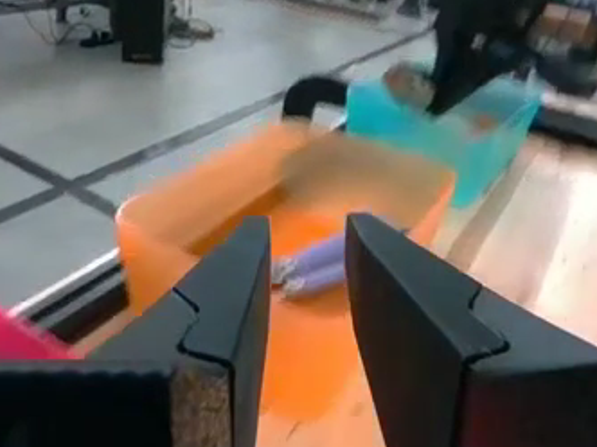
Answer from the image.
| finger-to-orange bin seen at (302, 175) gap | 309 mm. |
